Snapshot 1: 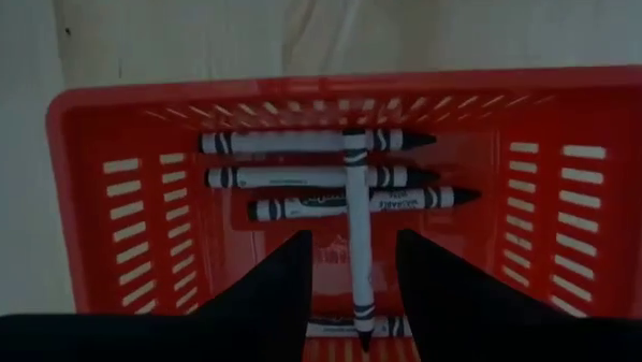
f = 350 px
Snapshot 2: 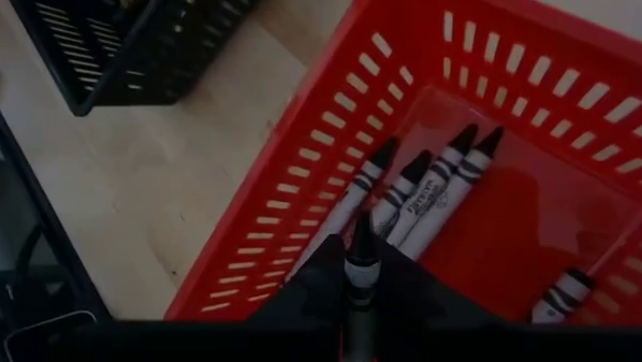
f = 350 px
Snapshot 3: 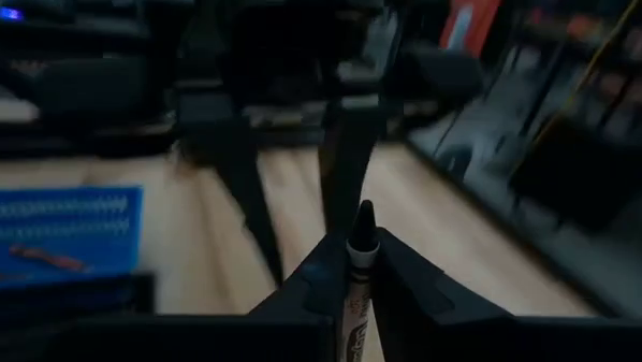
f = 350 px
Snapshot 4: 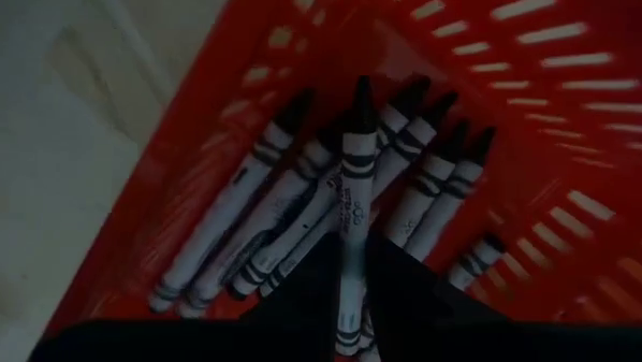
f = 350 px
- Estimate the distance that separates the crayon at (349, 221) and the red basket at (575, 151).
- 6.3 cm
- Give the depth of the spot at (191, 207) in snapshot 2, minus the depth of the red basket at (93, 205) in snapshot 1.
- 9.5 cm
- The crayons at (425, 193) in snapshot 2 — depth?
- 13.1 cm
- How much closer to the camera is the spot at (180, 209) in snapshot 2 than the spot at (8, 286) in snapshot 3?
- 3.7 cm
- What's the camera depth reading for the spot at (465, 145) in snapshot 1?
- 13.5 cm
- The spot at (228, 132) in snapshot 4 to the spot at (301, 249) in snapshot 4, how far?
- 4.1 cm
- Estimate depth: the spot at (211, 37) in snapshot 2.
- 17.3 cm
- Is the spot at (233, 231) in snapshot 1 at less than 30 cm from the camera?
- Yes
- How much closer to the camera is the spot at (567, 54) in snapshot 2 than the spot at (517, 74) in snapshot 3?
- 366.1 cm
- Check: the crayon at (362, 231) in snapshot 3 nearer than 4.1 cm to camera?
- No
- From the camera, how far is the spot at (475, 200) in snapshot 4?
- 10.9 cm
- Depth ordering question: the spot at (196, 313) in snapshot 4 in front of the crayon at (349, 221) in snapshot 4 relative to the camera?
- No
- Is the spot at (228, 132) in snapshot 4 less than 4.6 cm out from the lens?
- No
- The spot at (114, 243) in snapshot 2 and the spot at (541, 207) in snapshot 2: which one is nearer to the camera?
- The spot at (541, 207) in snapshot 2
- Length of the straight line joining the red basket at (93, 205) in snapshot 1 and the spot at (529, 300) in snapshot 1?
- 10.7 cm
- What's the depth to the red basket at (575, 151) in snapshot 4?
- 9.2 cm
